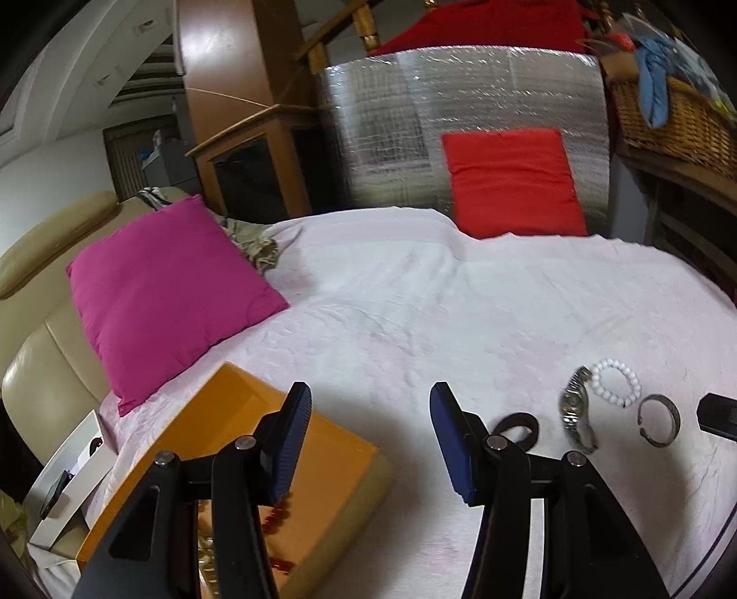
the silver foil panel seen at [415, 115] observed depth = 29.8 in
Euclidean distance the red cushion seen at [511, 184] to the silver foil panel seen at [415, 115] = 15.7 in
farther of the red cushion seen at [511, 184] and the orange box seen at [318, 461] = the red cushion
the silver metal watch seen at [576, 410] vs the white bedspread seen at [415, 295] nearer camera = the silver metal watch
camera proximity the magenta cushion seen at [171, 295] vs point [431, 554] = point [431, 554]
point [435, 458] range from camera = 8.6 in
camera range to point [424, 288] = 18.0 in
